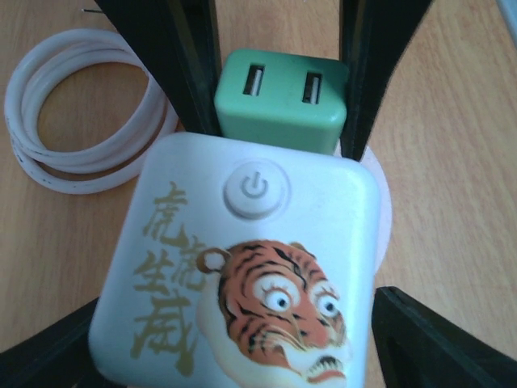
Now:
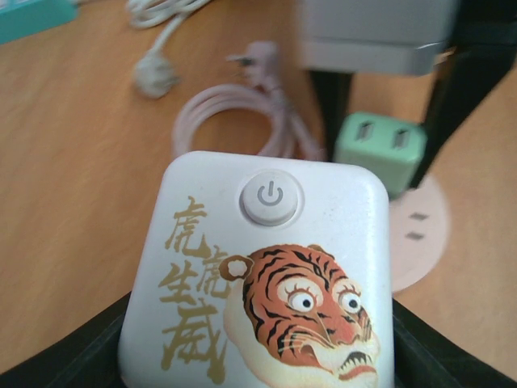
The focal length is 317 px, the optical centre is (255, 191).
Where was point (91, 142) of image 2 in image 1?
out of view
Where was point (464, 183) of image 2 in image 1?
[386, 170]
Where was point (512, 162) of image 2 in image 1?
[437, 131]
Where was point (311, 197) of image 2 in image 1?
moved
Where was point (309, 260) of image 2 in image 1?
moved
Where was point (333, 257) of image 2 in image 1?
moved
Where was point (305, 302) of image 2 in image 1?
moved
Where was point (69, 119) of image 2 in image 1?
out of view
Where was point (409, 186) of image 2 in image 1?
hidden
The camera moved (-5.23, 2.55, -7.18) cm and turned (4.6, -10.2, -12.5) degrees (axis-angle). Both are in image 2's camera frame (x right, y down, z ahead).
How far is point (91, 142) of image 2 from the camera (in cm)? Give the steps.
Match in image 1: out of view, so can't triangulate
Estimated depth ~ 28.8 cm
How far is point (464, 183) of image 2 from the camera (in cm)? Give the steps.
Match in image 1: (386, 170)
Lens distortion: small
Corrected for the turn = (386, 170) rotated by (-4.6, 10.2, 12.5) degrees = (457, 233)
Parallax in y = 233 - 183 = 50 px
Pixels from centre = 233 - 191 = 42 px
Depth = (focal length * move down - pixels from centre * move ahead) / parallax = (317 * 2.55 - 42 * (-7.18)) / 50 = (808.35 - (-301.56)) / 50 = 1109.91 / 50 = 22.2 cm
